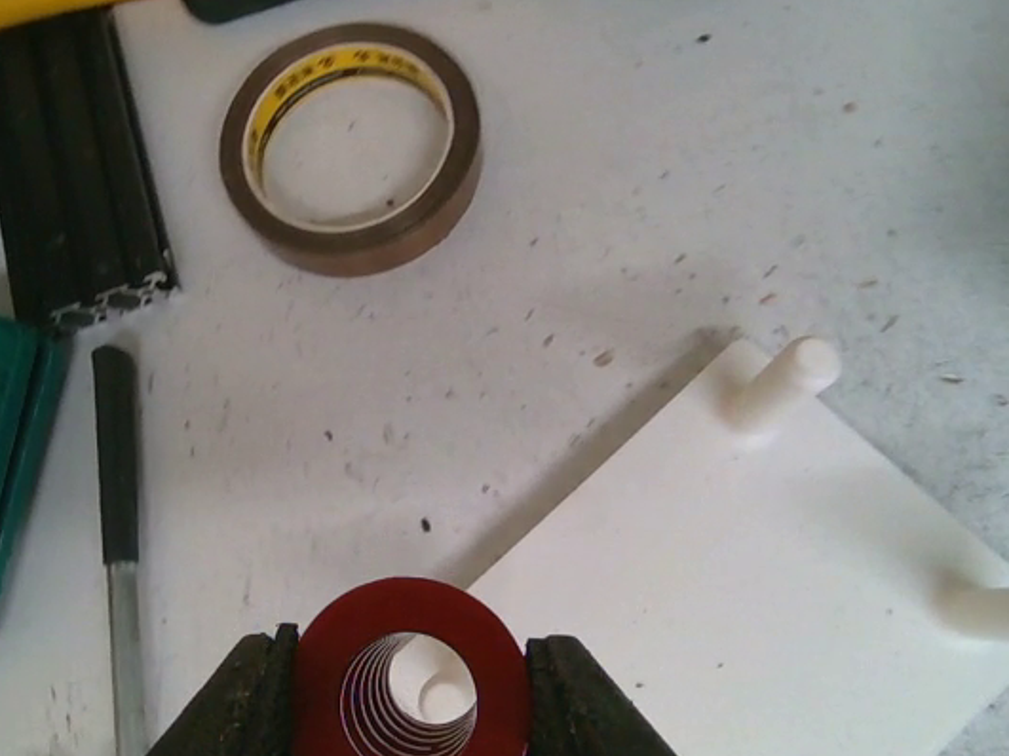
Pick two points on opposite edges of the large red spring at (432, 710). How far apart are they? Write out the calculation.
Real size ~ 2.8 cm
Edges: (293, 710), (529, 710)
Size in the image = 529 - 293 = 236 px
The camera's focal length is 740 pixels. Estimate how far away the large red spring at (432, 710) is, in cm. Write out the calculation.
Distance from the camera = focal length * real size / size in the image = 740 * 2.8 / 236 = 8.8 cm
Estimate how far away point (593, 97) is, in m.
0.28
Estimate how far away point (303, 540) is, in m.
0.26
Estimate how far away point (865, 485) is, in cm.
23.2
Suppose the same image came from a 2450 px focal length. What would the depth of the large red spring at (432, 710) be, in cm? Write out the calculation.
Distance from the camera = focal length * real size / size in the image = 2450 * 2.8 / 236 = 29.1 cm
